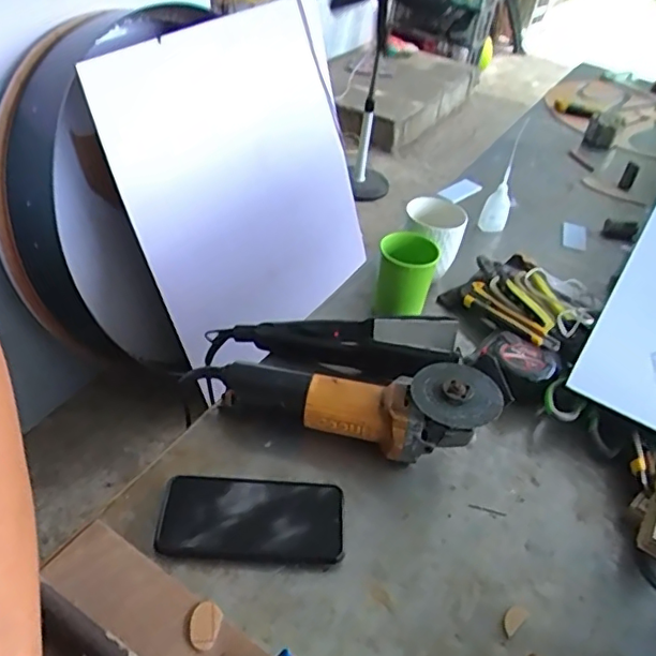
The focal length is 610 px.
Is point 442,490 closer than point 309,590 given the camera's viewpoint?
No

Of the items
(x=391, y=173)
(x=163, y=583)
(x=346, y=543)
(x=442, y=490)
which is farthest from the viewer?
(x=391, y=173)

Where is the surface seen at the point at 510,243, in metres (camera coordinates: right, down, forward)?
(0.326, -0.150, 1.092)

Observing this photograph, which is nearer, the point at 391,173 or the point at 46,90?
the point at 46,90

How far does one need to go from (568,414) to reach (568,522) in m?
0.124

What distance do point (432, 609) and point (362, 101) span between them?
2.044 m

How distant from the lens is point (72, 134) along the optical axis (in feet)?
4.238

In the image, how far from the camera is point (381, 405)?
0.610m

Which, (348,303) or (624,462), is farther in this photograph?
(348,303)

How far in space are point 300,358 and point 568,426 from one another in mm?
312

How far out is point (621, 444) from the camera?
66.1cm

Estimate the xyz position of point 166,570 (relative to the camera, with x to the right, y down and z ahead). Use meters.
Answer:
(-0.137, 0.206, 0.521)

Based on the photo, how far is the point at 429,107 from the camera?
106.28 inches

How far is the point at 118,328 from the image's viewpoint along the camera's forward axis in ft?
4.482

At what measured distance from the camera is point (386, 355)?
0.700m

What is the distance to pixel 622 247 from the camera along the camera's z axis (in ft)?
3.102

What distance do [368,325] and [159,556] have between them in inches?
13.21

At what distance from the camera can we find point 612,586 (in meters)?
0.567

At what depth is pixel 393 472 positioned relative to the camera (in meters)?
0.638

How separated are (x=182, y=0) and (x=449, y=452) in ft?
4.069

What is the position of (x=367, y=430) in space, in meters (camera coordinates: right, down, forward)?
(0.039, 0.102, 0.611)

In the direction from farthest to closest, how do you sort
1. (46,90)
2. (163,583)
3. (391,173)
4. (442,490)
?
(391,173)
(46,90)
(442,490)
(163,583)

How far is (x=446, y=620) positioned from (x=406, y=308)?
1.185 ft
